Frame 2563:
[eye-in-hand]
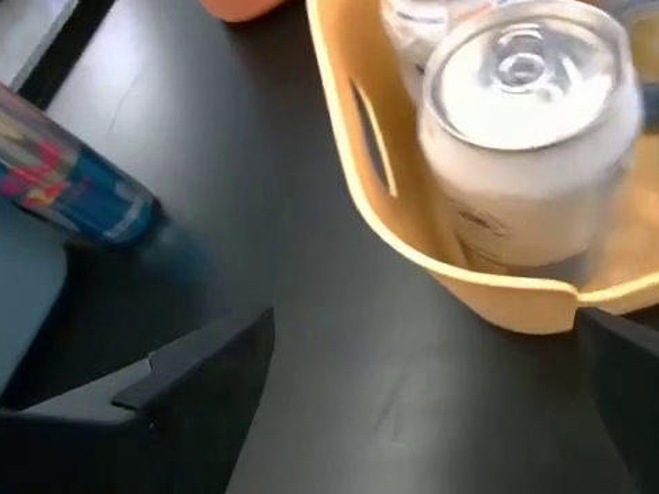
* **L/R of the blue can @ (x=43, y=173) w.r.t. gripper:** left
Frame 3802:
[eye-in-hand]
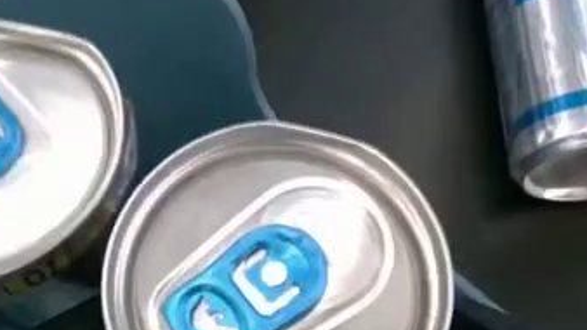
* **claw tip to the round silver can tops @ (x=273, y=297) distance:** 1.2 in
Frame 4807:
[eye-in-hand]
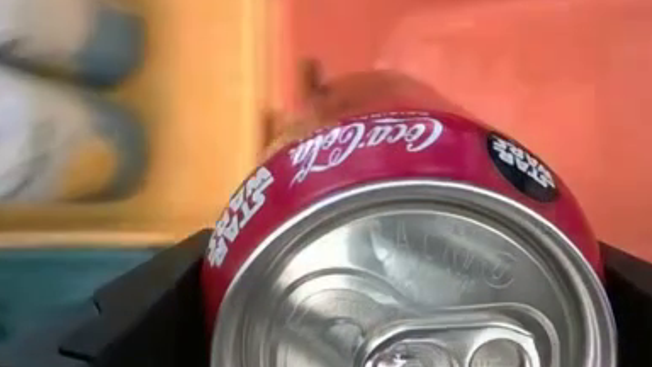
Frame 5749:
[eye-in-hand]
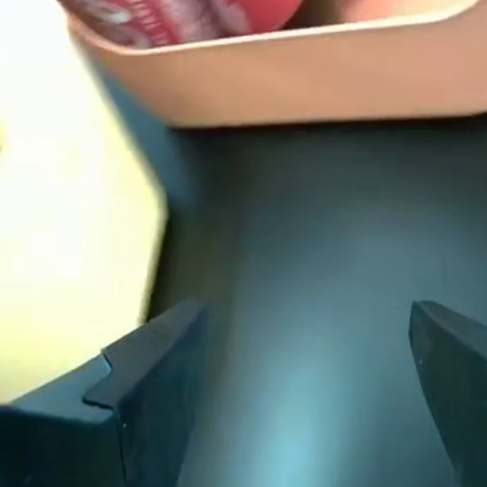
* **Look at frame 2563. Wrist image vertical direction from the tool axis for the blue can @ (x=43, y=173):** up
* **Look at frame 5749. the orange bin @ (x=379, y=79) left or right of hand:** right
